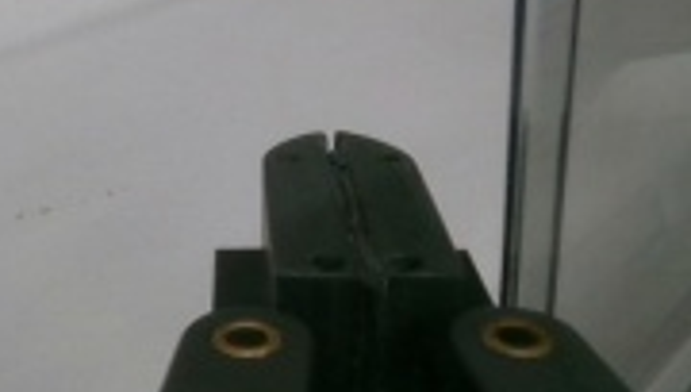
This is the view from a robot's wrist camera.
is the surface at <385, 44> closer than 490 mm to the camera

Yes

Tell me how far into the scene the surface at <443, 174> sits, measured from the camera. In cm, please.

22.1 cm

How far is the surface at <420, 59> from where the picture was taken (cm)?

25.5 cm

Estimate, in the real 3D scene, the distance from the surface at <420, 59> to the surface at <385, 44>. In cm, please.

1.1 cm

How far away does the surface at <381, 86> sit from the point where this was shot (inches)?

9.5 in

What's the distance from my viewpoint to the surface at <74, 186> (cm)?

18.6 cm

